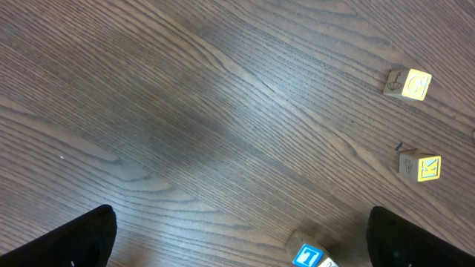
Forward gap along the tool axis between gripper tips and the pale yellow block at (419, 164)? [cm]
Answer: 17.4 centimeters
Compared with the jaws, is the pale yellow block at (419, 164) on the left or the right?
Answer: right
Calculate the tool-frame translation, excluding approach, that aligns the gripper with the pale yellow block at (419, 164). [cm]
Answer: right: 22.0 centimeters and down: 8.8 centimeters
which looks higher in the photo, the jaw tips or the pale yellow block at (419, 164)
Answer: the pale yellow block at (419, 164)
